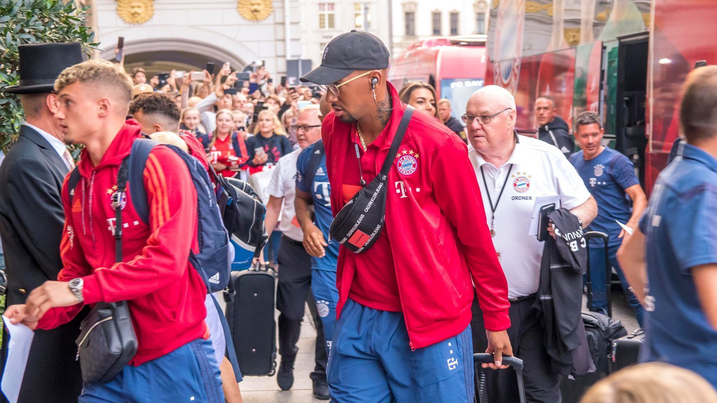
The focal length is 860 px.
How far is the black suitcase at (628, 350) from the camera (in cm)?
487.5
